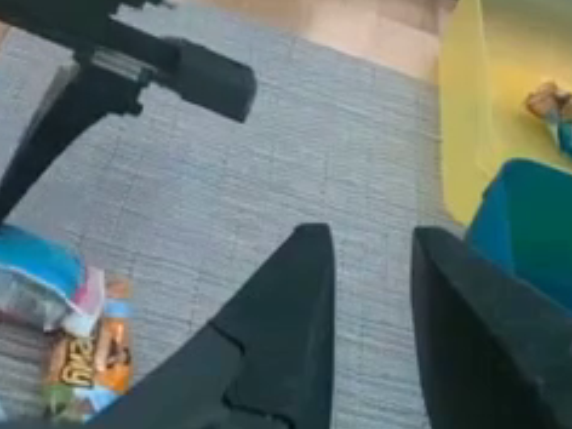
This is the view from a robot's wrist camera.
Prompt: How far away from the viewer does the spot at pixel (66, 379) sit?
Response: 294mm.

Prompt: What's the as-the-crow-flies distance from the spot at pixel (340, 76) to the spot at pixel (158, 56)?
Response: 209mm.

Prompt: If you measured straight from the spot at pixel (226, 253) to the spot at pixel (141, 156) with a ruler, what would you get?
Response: 67mm.

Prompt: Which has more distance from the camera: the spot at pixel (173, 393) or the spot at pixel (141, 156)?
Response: The spot at pixel (141, 156).

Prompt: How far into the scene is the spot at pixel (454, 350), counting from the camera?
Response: 85mm.

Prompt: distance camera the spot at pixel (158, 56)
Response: 293mm.

